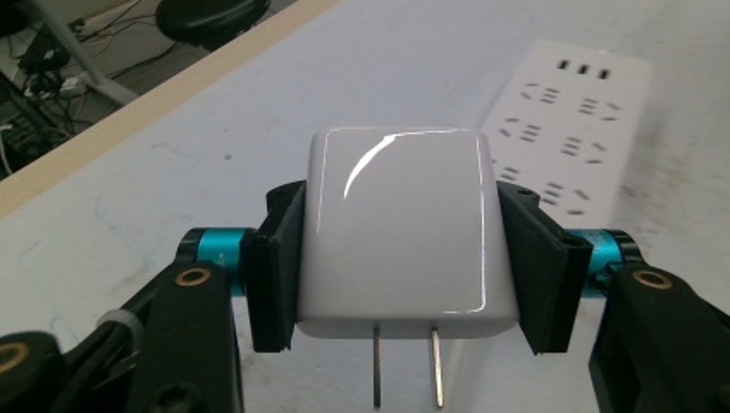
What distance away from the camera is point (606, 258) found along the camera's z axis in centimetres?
7.9

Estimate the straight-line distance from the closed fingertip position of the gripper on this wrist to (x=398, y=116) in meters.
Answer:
0.207

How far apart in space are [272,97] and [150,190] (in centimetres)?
12.8

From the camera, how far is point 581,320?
0.195 metres

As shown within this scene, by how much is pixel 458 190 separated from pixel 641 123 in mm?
261

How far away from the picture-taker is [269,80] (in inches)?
13.68

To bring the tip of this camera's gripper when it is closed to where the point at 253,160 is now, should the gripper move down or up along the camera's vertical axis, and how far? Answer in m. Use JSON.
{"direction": "up", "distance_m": 0.043}

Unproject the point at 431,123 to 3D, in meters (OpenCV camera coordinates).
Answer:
(0.052, -0.066, 0.294)

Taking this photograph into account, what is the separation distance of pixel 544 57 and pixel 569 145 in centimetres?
9.4

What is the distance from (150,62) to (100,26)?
0.532 meters

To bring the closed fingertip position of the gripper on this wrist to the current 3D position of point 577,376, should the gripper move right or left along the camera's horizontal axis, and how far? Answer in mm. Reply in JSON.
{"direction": "right", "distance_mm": 93}

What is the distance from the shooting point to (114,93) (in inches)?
56.36

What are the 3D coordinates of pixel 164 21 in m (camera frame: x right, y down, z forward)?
(-0.517, -0.477, 0.954)

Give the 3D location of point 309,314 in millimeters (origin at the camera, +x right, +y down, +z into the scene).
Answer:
(-13, 24, 85)

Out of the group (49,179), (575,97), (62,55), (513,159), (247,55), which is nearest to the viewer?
(513,159)

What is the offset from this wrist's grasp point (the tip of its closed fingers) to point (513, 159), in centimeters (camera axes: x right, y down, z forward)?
(8.1, -3.6, 11.3)

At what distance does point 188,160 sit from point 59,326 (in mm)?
137

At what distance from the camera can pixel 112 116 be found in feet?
1.140

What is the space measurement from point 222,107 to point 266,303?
11.60 inches

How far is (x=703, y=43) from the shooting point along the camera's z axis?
12.85 inches

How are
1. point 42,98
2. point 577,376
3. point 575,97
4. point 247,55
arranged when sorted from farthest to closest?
point 42,98
point 247,55
point 575,97
point 577,376

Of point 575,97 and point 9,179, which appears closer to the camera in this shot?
point 575,97

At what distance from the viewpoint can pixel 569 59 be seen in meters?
0.280

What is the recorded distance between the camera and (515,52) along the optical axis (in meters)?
0.341

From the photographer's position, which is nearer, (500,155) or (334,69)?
(500,155)

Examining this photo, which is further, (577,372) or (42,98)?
(42,98)

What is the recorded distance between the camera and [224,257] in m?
0.082
